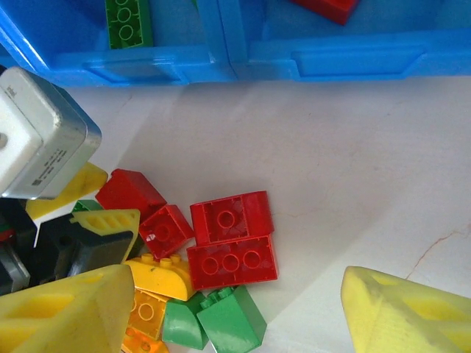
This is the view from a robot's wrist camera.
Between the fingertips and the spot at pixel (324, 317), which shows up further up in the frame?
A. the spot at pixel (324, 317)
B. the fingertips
B
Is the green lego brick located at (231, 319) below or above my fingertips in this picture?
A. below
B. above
A
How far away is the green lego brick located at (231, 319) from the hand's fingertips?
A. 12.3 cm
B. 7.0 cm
A
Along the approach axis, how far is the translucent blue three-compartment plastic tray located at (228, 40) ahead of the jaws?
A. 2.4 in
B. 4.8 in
B
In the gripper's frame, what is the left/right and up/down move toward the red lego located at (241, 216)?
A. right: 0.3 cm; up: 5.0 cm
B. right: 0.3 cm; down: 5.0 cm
B
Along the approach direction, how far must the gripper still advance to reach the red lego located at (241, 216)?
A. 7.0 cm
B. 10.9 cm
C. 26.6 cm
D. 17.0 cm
B
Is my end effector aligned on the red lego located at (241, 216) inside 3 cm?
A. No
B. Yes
A
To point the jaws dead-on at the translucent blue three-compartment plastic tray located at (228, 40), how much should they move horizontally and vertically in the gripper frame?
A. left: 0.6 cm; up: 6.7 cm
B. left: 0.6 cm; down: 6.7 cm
A
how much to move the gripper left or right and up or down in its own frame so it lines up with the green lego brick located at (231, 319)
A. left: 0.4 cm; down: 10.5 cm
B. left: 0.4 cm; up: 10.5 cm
A
